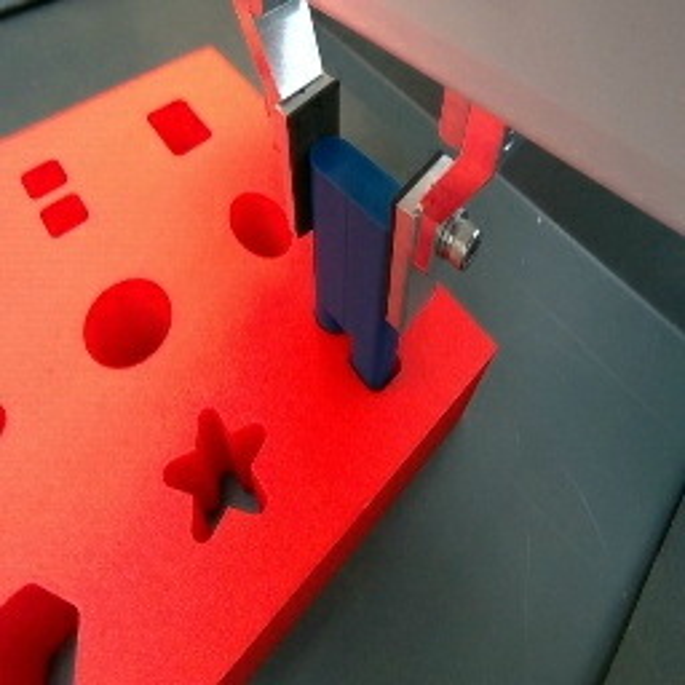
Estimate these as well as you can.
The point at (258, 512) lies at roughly 7.7in from the camera.
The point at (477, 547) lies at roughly 7.6in from the camera.
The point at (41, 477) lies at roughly 5.7in from the camera.
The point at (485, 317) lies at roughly 9.9in from the camera.
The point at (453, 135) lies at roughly 4.2in from the camera.
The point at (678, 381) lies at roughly 9.5in from the camera.
